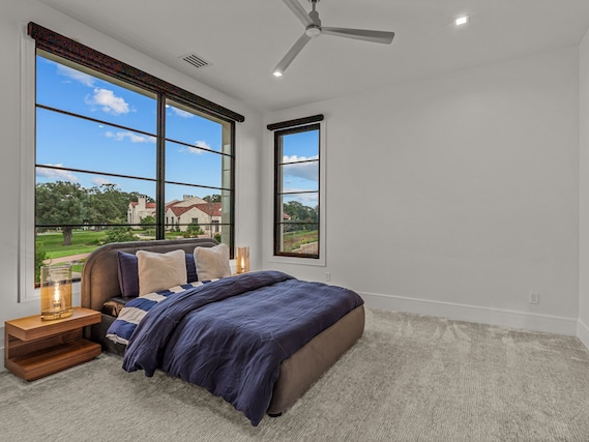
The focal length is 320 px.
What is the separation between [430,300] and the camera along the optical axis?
3848 mm

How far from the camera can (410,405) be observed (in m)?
1.98

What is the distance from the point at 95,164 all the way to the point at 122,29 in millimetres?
1300

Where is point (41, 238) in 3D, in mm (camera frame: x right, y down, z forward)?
(-2166, 151, 2853)

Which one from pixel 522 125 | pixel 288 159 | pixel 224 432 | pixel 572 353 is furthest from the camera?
pixel 288 159

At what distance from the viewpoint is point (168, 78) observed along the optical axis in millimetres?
3811

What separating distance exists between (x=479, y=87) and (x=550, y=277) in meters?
2.20

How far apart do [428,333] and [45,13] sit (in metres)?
4.51

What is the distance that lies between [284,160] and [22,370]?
3.92 m

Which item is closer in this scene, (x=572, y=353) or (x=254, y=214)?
(x=572, y=353)

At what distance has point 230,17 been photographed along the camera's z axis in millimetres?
2848

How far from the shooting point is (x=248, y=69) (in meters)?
3.83

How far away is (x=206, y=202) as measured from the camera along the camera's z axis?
14.8 ft

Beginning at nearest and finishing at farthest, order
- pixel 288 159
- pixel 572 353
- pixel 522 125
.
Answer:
pixel 572 353
pixel 522 125
pixel 288 159

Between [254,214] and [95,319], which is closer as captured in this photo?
[95,319]

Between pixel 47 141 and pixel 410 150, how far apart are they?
3.81m

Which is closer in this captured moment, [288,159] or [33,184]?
[33,184]

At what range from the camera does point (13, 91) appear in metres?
2.61

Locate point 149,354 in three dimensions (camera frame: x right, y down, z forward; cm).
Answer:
(-96, 89, 218)

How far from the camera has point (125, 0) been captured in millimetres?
2699

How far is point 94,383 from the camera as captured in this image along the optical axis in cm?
231

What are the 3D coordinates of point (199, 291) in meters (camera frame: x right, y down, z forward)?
(-0.75, 0.56, 2.58)

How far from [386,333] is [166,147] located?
3.27 metres
